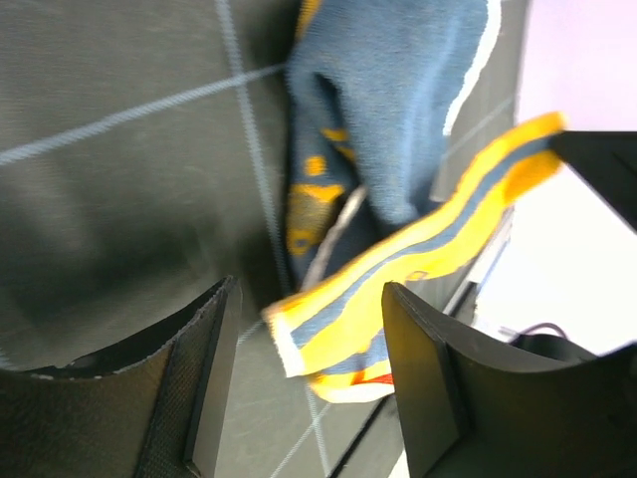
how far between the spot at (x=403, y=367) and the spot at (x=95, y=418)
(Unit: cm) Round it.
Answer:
8 centimeters or so.
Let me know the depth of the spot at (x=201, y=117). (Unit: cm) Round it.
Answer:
I'd say 14 centimeters.
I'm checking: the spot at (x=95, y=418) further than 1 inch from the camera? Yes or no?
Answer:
yes
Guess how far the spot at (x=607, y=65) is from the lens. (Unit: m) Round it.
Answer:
I'd estimate 0.48 meters.
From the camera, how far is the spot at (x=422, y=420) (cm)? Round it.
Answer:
That's 10 centimeters.
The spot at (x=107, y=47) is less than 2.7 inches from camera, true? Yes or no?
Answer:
no
